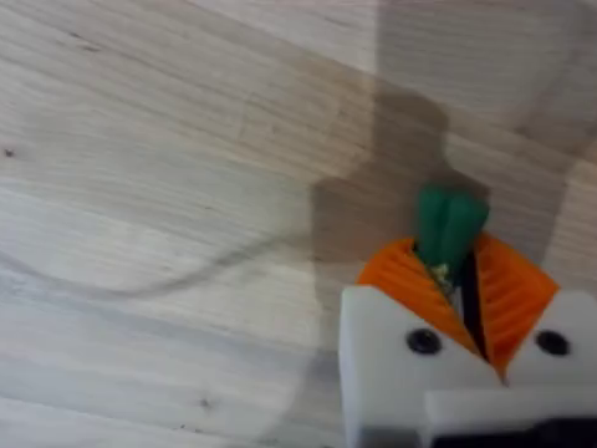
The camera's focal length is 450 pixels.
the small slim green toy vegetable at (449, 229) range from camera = 7.1 inches
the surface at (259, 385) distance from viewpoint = 9.9 inches
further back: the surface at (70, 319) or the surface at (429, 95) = The surface at (70, 319)
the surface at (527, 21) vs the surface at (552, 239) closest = The surface at (527, 21)
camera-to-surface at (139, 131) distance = 6.8 inches
